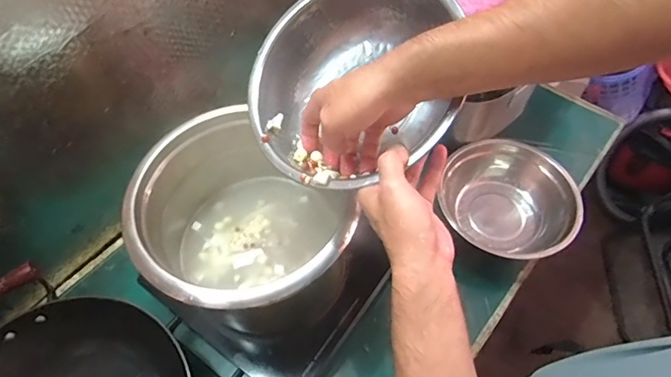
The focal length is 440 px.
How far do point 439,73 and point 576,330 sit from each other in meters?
1.599

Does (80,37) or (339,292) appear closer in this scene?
(80,37)

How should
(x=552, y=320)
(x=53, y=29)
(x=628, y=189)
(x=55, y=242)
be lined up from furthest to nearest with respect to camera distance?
(x=628, y=189) > (x=552, y=320) > (x=55, y=242) > (x=53, y=29)

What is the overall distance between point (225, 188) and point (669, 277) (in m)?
1.800

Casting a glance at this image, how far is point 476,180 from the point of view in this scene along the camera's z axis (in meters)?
0.814

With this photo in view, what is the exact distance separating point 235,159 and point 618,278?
1.680m

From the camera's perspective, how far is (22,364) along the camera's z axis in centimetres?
60.9

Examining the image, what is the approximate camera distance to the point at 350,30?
502 mm

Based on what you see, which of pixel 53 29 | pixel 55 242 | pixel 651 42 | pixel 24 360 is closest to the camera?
pixel 651 42

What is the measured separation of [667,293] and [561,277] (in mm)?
396

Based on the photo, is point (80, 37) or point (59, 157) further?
point (59, 157)

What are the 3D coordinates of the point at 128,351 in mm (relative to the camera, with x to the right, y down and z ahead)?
(-310, 245, 653)

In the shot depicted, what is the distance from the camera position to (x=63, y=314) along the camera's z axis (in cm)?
63.9

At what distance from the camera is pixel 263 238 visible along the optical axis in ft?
2.058

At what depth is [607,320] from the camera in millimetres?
1617

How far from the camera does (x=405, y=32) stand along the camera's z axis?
0.476 meters

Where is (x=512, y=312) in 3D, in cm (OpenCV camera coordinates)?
(64.8, 45.4, 159.3)

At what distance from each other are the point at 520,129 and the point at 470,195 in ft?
0.987

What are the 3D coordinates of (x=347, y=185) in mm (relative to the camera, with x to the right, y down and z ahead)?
(11, -3, 414)

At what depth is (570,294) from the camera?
5.413 feet

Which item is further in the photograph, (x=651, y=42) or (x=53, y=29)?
(x=53, y=29)

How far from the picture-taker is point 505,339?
1525 millimetres

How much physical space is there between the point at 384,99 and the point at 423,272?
0.145m
